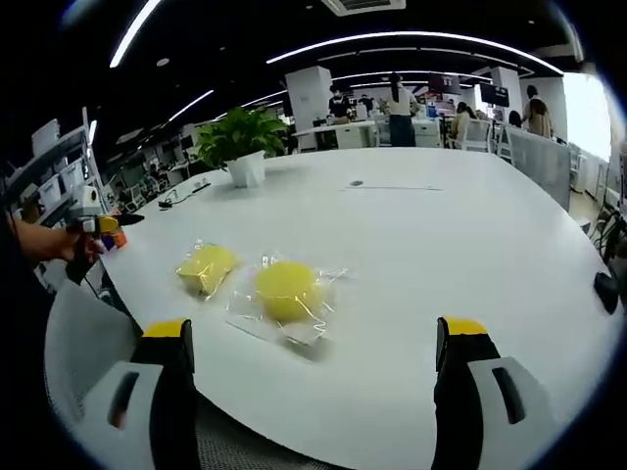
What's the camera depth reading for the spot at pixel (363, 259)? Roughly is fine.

Looks like 31 cm.

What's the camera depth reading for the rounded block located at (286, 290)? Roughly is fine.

Looks like 23 cm.

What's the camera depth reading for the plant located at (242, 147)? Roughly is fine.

Looks like 70 cm.

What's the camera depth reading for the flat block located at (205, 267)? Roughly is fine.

Looks like 29 cm.

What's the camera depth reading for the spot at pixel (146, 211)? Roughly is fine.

Looks like 98 cm.

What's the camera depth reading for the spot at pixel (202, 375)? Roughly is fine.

Looks like 17 cm.

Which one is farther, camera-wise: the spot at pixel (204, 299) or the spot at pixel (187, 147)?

The spot at pixel (187, 147) is the farther one.

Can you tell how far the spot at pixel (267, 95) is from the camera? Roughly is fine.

Close to 516 cm.

